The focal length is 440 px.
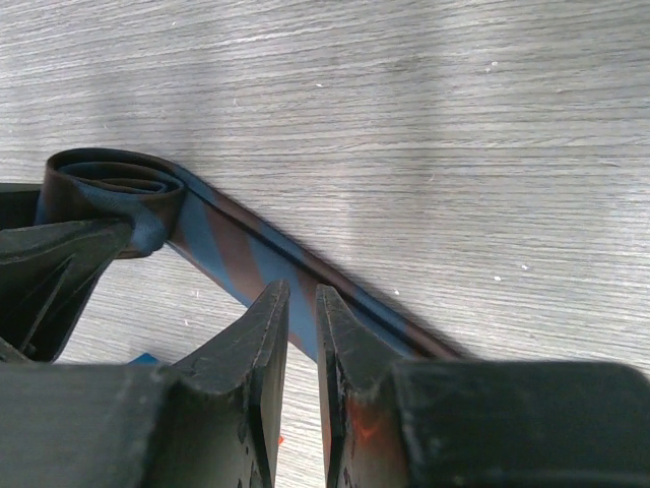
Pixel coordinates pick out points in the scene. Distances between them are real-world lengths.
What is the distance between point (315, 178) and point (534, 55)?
10.3cm

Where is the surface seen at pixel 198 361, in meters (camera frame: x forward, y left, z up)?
(0.081, 0.024, -0.022)

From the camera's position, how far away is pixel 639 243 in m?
0.17

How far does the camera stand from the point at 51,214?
0.20 meters

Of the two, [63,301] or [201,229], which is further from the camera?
[201,229]

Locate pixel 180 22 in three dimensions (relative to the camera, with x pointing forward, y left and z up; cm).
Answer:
(22.1, 7.4, 11.3)

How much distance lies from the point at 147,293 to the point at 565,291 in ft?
0.76

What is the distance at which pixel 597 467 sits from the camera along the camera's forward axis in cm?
3.0

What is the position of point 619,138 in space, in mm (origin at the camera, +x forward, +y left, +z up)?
(162, -107, 38)

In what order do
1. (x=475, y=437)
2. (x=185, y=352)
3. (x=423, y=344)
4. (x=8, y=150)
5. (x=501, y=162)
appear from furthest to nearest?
(x=8, y=150)
(x=185, y=352)
(x=423, y=344)
(x=501, y=162)
(x=475, y=437)

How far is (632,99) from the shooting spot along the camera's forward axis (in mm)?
158

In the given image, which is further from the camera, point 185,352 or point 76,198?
point 185,352

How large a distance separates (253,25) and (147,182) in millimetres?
94

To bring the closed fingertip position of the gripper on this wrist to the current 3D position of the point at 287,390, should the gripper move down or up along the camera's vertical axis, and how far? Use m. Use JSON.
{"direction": "down", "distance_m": 0.067}

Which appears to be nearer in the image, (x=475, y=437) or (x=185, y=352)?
(x=475, y=437)

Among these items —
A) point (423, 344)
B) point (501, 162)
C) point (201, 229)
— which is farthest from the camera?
point (201, 229)

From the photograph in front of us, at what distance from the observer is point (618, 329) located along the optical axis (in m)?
0.18

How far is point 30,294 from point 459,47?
0.20m

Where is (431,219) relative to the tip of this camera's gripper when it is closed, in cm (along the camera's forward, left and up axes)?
(4.7, -5.6, 2.8)

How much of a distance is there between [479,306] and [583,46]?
10.8cm

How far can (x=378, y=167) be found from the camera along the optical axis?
0.20 m

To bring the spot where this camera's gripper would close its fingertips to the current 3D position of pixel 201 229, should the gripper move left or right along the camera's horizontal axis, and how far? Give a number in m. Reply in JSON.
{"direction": "left", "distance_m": 0.058}

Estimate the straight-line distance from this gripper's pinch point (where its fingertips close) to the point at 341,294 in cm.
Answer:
6.9

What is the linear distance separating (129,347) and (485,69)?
27.2 centimetres

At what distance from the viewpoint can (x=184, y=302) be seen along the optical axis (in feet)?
0.88

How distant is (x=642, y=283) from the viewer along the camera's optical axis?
0.559ft

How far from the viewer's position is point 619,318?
0.18 m
